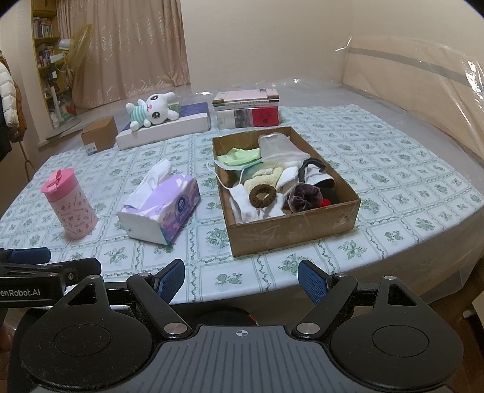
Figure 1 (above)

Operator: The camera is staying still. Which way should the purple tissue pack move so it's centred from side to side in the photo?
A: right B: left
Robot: A
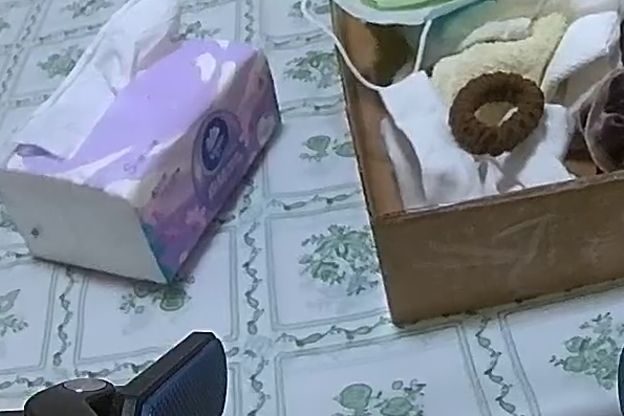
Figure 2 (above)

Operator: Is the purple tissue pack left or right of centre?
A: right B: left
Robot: B
